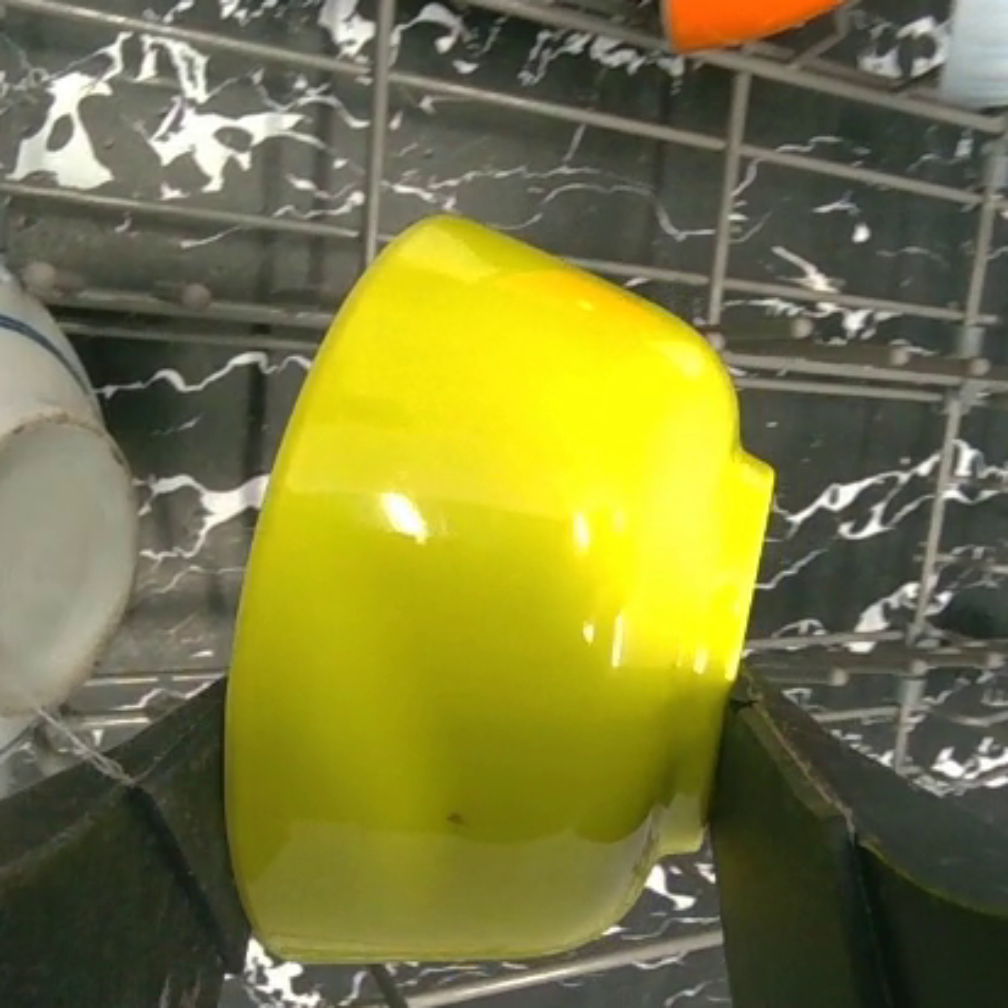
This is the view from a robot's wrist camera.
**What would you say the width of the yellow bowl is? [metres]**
approx. 0.058 metres

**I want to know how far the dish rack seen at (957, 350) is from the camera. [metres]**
approx. 0.419 metres

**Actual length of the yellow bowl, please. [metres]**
approx. 0.088 metres

